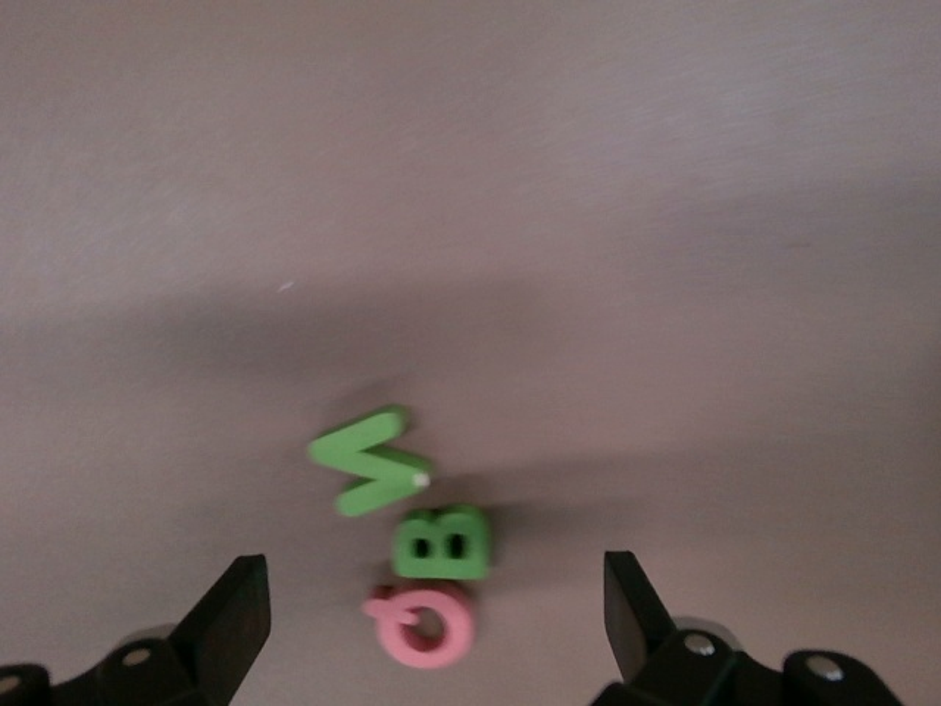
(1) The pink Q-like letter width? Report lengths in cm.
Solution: Approx. 3.5 cm
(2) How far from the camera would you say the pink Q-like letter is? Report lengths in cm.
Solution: Approx. 19.9 cm
